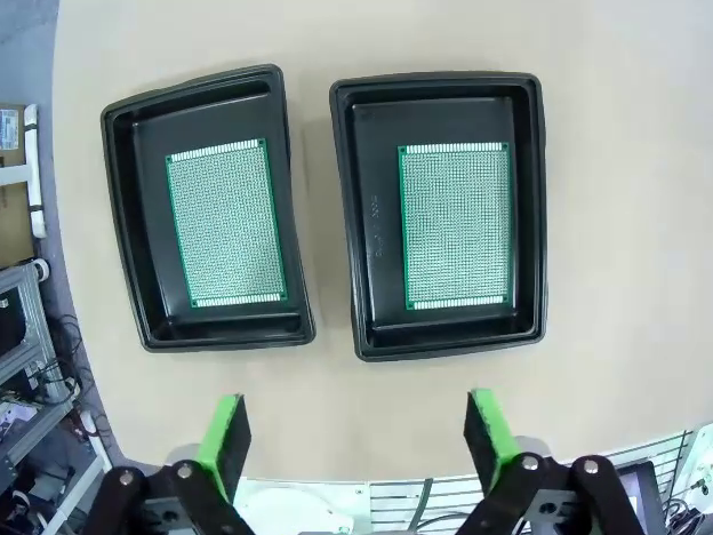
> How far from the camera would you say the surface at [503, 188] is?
~27.9 cm.
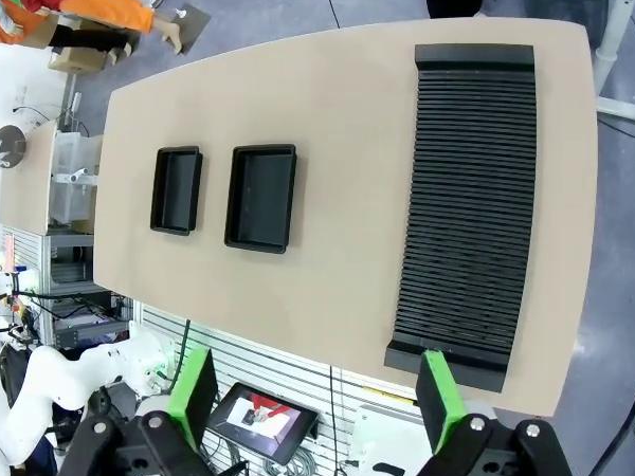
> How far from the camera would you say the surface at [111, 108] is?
~98.4 cm.
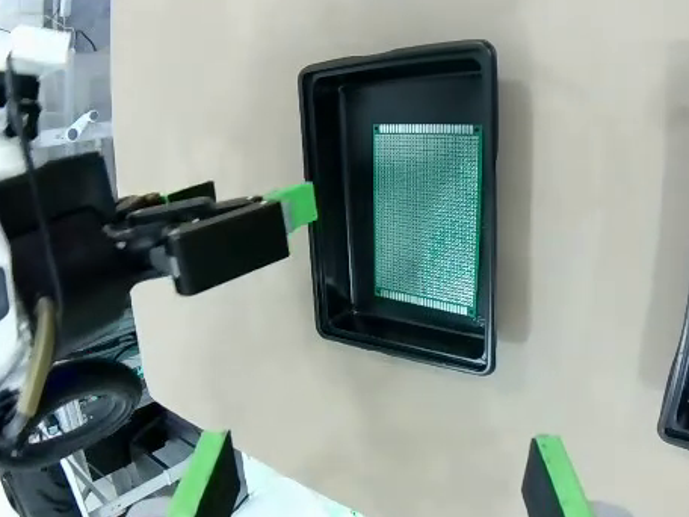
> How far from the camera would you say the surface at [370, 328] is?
~37.0 cm.
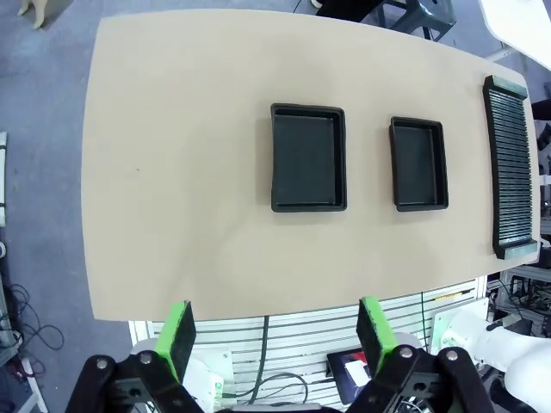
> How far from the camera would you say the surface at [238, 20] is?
~52.8 cm.
